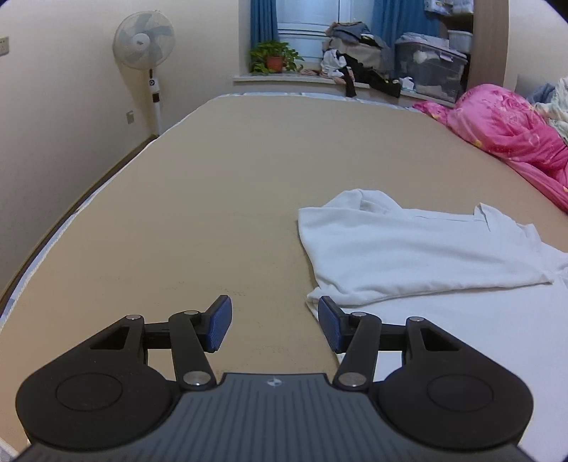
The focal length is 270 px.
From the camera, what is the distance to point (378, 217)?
36.9 cm

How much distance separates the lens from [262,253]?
13.29 inches

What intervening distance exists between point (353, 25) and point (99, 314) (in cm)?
242.4

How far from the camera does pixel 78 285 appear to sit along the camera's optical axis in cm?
28.3

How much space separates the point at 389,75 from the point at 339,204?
2219 mm

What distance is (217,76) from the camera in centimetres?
169.6

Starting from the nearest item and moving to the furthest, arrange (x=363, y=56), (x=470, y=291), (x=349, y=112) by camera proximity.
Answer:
(x=470, y=291), (x=349, y=112), (x=363, y=56)

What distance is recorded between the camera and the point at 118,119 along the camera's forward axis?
1.50 metres

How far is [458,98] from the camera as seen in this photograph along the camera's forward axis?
5.441 ft

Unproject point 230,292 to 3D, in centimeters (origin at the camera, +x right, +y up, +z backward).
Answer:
(-5.2, -5.8, -28.9)

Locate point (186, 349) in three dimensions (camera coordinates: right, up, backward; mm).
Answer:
(-29, -35, -75)

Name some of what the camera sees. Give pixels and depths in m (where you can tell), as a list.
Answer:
- white long-sleeved shirt [408,256]: 0.326 m
- potted plant [273,59]: 1.860 m
- pink quilt [511,139]
- standing fan [144,46]: 1.225 m

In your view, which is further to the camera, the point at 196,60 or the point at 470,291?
the point at 196,60

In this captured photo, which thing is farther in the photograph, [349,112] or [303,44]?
[303,44]

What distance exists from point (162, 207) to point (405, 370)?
1.448 feet

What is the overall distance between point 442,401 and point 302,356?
19.8 centimetres

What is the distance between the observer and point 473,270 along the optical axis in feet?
1.00

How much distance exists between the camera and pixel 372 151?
0.65m
